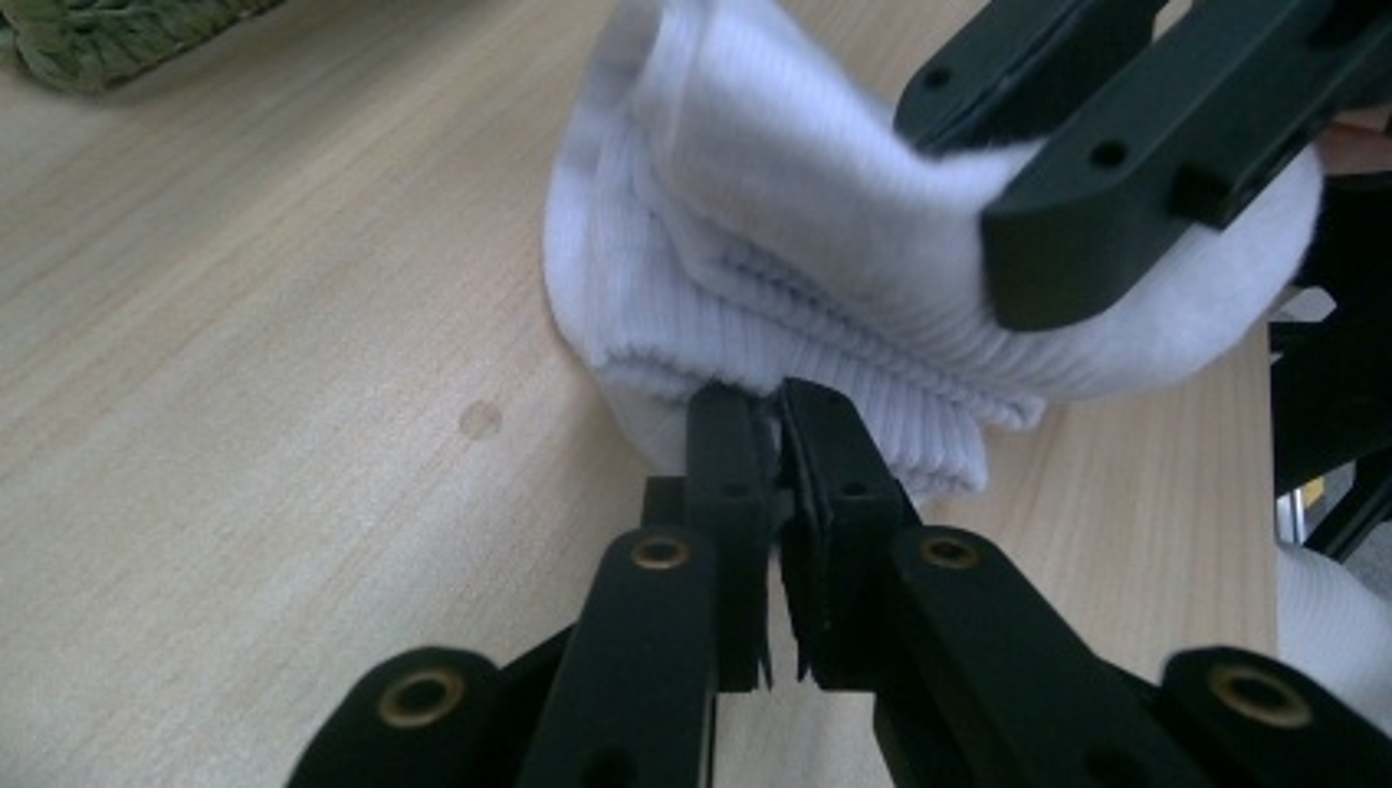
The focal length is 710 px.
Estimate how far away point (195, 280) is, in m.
0.102
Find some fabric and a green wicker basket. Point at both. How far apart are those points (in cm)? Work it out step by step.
Fabric: pixel (766, 241), depth ≈ 8.4 cm
Green wicker basket: pixel (83, 41), depth ≈ 10.3 cm
Offset in the image plane ≈ 10.2 cm
Depth offset = 10.3 − 8.4 = 1.9 cm
Distance = √(offset in the image plane² + depth offset²) = √(10.2² + 1.9²) = 10.4 cm
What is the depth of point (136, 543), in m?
0.085
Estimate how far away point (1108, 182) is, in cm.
6.5
